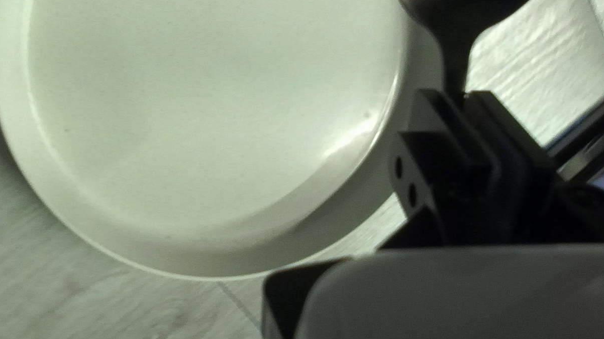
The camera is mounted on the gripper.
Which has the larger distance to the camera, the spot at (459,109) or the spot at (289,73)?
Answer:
the spot at (289,73)
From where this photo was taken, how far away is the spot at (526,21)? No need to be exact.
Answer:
around 14 inches
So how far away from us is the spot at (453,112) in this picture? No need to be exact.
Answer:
around 6 inches
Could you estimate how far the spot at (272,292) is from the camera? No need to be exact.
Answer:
around 4 inches
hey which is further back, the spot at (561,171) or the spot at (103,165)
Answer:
the spot at (561,171)
